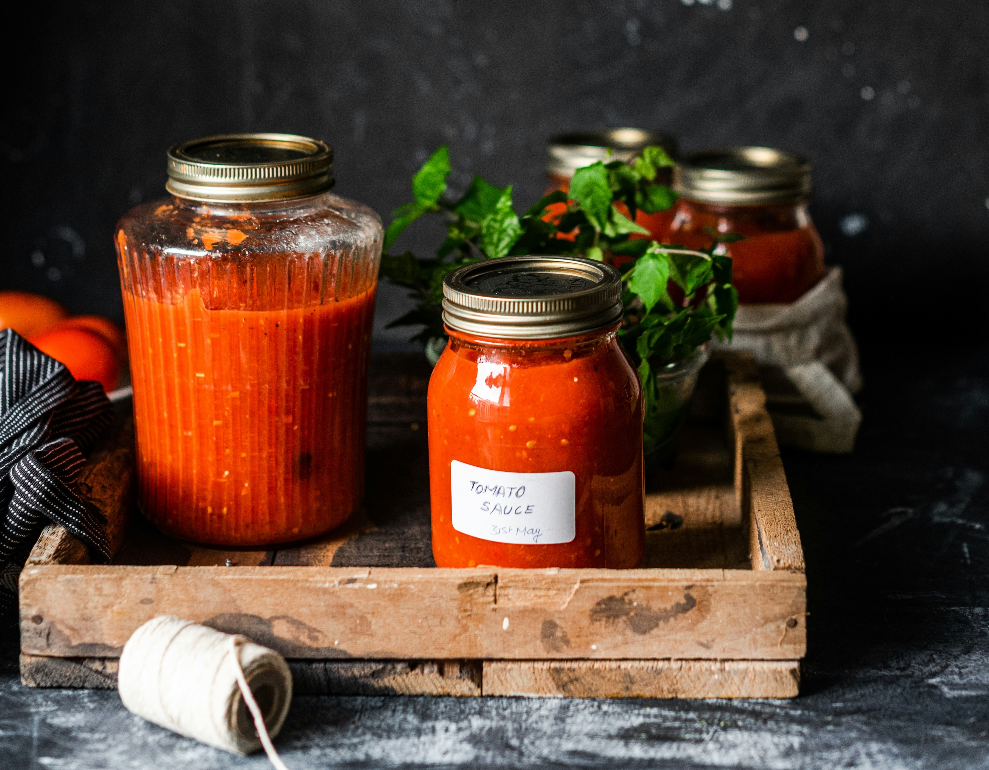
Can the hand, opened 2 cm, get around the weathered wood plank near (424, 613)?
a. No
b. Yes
a
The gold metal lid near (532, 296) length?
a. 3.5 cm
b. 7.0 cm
b
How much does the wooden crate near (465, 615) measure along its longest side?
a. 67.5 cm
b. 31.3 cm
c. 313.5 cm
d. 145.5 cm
b
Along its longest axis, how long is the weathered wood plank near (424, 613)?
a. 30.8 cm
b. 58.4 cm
a
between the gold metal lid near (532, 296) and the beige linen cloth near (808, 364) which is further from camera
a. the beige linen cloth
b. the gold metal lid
a
